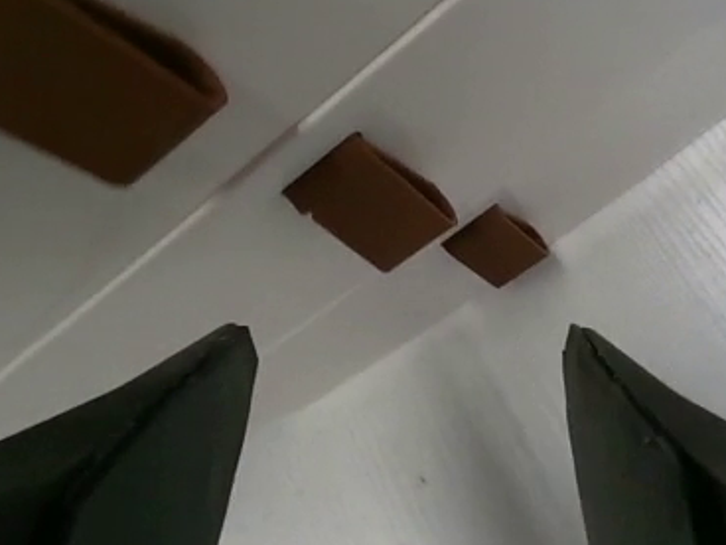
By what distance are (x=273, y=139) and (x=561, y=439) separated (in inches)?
6.55

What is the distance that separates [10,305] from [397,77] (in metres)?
0.084

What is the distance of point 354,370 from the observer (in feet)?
0.959

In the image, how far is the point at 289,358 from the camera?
0.248 meters

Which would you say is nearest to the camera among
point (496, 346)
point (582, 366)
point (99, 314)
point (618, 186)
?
point (582, 366)

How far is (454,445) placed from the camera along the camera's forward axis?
0.910 feet

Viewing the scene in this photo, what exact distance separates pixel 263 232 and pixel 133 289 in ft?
0.095

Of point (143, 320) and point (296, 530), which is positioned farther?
point (296, 530)

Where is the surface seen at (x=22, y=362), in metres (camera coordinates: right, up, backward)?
(-0.073, -0.019, -0.175)

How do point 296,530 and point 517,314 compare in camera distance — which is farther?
point 296,530

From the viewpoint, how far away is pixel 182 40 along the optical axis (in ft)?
0.354

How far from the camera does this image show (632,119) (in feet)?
0.663

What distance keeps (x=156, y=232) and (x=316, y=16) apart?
55 millimetres

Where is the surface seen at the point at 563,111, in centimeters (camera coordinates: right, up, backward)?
(4.8, 3.8, -17.9)

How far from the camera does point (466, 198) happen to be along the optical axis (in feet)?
0.645

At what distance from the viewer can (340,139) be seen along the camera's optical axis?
148 mm

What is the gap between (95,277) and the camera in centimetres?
15.4

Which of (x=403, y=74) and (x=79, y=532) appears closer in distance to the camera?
(x=79, y=532)

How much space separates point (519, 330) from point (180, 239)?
0.486 ft

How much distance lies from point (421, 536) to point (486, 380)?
2.44 inches

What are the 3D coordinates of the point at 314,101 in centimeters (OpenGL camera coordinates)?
(-0.8, 2.9, -13.4)

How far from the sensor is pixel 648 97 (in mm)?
195

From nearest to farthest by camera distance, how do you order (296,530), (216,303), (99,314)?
(99,314) → (216,303) → (296,530)
